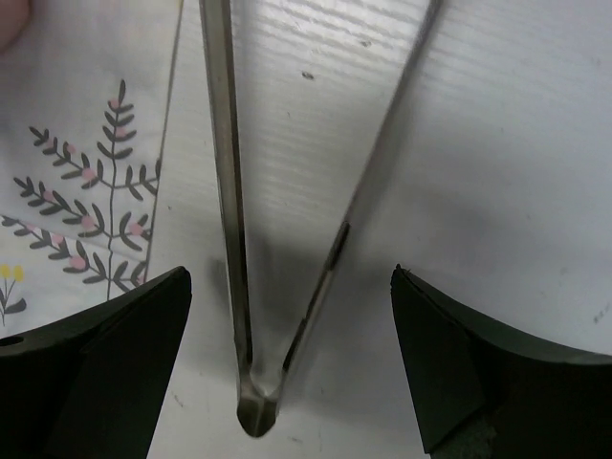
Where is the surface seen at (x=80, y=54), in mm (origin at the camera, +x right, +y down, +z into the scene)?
(-86, -69, 141)

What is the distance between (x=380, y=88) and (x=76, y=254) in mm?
153

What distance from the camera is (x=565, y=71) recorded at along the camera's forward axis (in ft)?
0.395

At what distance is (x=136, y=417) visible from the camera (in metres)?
0.102

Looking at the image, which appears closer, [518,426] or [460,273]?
[518,426]

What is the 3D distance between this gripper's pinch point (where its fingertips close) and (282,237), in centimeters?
1.7

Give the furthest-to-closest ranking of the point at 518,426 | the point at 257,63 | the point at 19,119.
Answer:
the point at 19,119
the point at 257,63
the point at 518,426

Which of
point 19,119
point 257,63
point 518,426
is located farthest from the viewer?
point 19,119

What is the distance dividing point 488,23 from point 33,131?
0.178 metres

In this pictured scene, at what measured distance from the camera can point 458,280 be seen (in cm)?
15.1

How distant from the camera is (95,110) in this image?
0.148 meters

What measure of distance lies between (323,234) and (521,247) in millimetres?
76

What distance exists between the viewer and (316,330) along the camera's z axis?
16.9cm

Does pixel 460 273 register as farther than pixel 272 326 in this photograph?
No

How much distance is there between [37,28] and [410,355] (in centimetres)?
18.1

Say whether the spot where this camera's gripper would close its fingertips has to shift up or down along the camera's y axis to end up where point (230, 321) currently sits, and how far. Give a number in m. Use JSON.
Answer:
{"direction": "down", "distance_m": 0.024}

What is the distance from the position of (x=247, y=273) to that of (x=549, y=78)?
5.21 inches

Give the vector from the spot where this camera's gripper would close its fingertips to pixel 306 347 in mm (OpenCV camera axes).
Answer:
(6, 35, 24)

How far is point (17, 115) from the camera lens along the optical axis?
0.505ft

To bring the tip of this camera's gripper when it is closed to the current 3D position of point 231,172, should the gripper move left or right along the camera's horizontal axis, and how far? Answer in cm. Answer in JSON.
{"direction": "left", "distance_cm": 2.3}

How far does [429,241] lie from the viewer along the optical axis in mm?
147

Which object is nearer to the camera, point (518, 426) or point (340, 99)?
point (518, 426)

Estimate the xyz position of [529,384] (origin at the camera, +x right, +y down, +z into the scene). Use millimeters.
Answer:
(35, 24, 59)

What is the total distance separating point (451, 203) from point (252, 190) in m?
0.077

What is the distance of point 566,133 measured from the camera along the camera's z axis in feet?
0.414

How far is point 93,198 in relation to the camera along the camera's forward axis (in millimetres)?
162

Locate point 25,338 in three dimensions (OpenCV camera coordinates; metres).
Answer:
(-0.059, 0.022, 0.078)
